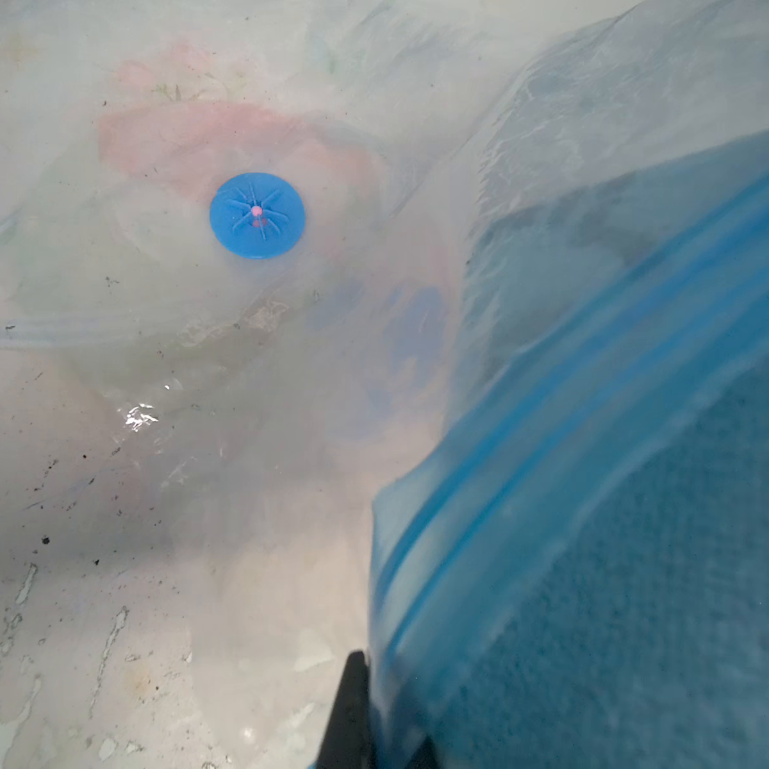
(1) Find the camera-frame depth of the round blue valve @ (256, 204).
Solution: 10.1 inches
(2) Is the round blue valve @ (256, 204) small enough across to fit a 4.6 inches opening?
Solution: Yes
